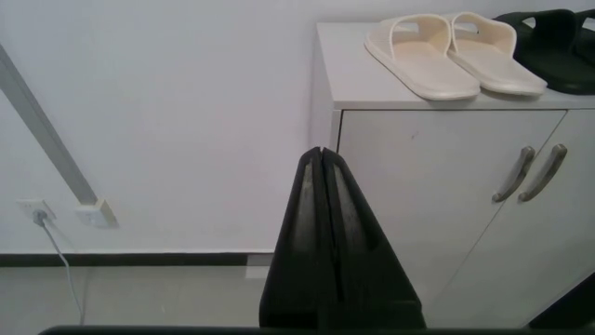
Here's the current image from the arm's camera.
Guess how far the spot at x=297, y=100 is from the lens.
Options: 20 inches | 39 inches
Answer:
20 inches
Depth estimate for the spot at x=29, y=106, please.
Options: 4 inches | 19 inches | 12 inches | 7 inches
Answer:
19 inches
How far is the spot at x=390, y=123 from where the picture was taken?
Options: 5 inches | 1 inch | 2 inches | 10 inches
Answer:
10 inches
How far does the camera sit from the spot at x=255, y=113?
Options: 20 inches | 39 inches
Answer:
20 inches
Camera distance of the spot at x=173, y=221?
Options: 6 inches | 59 inches | 27 inches | 13 inches
Answer:
27 inches
Distance between the spot at x=100, y=31 and the spot at x=297, y=100 please
Options: 12 inches | 6 inches | 17 inches | 8 inches
Answer:
12 inches
